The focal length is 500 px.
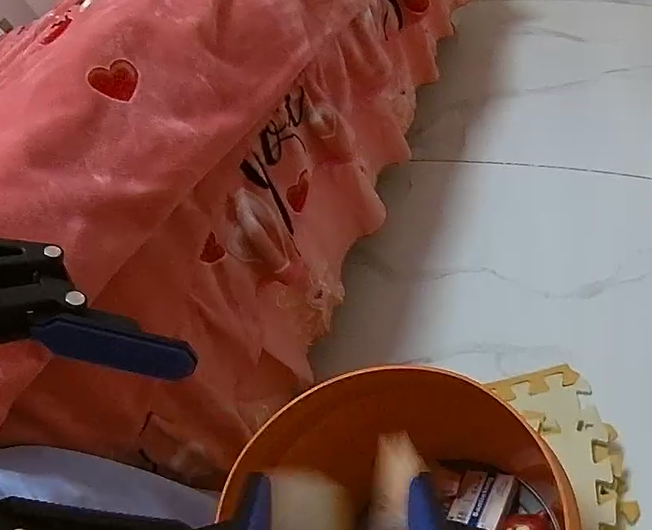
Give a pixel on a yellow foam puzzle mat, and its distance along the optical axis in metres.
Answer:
(588, 438), 0.524 metres

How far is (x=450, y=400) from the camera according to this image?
0.317 m

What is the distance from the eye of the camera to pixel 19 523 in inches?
3.73

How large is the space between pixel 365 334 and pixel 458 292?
15.9 centimetres

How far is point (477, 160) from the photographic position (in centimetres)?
90.2

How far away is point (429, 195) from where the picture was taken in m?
0.889

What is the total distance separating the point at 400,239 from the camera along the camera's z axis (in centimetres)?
85.2

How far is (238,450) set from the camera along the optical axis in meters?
0.491

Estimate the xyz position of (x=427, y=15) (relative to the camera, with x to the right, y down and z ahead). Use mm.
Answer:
(180, -468, 823)

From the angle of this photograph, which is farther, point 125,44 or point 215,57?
point 215,57

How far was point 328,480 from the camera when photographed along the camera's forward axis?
0.392m

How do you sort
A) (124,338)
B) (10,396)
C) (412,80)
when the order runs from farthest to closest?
1. (412,80)
2. (10,396)
3. (124,338)

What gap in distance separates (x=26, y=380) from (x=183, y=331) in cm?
18.5

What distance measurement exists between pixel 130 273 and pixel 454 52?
106.1 cm

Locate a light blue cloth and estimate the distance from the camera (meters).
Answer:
(78,476), 0.309 meters

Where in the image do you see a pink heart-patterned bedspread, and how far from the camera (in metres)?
[172, 101], 0.433 metres

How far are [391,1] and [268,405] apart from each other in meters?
0.684

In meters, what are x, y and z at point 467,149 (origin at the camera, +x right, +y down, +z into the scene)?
(0.271, -0.232, 0.929)

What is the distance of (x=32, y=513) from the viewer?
0.098 metres

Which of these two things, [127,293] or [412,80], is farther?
[412,80]
